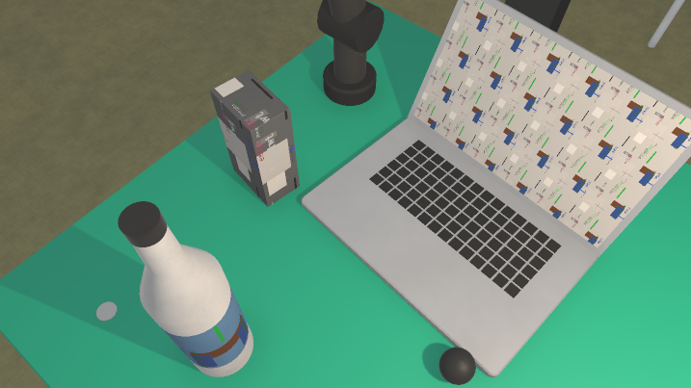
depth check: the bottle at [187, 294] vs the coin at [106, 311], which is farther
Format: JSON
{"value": "coin"}
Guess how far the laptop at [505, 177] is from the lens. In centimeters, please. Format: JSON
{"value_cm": 73.0}
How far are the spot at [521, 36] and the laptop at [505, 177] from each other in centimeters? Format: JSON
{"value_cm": 19.7}
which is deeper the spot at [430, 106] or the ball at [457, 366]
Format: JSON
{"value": "spot at [430, 106]"}
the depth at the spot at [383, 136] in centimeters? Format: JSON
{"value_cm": 79.5}
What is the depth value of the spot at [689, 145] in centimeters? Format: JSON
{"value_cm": 56.5}
